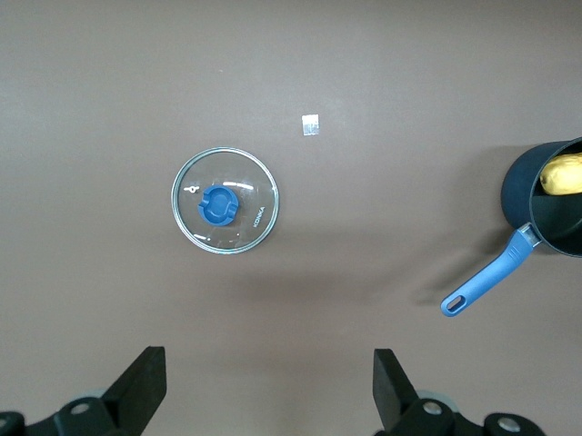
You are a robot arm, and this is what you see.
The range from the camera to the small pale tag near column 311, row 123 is 546 mm.
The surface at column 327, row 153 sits 553 mm from the camera.
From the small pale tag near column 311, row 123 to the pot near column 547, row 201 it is 393 mm.
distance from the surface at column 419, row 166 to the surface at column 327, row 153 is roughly 147 mm
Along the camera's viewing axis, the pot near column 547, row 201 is 552 mm out.
